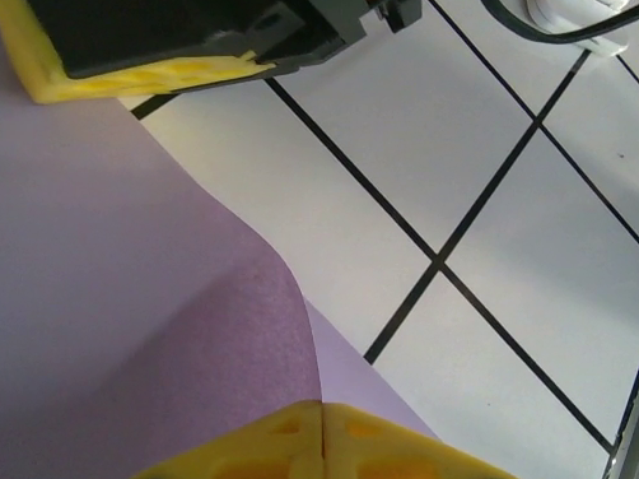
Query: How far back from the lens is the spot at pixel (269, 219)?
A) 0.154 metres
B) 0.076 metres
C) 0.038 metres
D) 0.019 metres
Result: A)
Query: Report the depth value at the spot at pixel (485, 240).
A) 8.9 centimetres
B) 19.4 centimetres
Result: B)
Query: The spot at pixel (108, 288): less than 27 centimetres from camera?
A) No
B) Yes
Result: B)
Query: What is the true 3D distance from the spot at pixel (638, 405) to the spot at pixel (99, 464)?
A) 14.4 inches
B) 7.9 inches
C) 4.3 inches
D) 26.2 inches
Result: B)
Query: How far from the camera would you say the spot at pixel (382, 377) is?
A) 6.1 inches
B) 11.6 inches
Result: A)
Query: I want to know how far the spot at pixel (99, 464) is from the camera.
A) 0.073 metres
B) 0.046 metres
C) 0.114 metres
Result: C)
